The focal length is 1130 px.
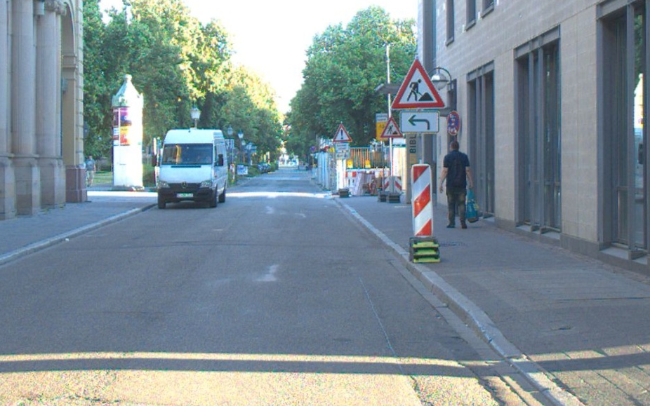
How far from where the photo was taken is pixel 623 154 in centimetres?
1582

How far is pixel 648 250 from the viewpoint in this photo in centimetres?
1442

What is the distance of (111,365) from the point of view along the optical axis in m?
8.58

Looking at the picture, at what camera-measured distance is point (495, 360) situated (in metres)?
9.20

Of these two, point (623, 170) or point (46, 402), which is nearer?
point (46, 402)

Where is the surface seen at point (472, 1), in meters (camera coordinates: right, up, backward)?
(3.61, 4.75, -27.77)

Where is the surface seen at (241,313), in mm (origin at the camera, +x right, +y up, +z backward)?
(-850, -1061, -11489)

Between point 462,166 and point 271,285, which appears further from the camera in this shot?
point 462,166

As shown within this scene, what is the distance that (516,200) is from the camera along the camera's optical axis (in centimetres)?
2197

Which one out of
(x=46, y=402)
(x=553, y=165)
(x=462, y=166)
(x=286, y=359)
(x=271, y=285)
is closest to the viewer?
(x=46, y=402)

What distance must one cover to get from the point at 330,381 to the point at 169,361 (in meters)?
1.41

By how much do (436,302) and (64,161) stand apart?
1042 inches

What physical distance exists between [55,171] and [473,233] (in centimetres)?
1533

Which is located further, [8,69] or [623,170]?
[8,69]

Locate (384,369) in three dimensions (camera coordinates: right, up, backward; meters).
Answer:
(0.44, -1.19, -8.51)

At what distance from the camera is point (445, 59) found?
3210cm

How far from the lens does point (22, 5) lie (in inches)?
1178

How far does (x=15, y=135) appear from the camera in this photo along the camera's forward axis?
30002 millimetres

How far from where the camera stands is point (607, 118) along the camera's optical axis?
625 inches

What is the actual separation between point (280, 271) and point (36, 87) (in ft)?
62.2

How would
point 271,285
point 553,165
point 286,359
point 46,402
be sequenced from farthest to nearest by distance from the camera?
point 553,165 → point 271,285 → point 286,359 → point 46,402

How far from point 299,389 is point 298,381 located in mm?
301

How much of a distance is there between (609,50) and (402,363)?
27.5ft
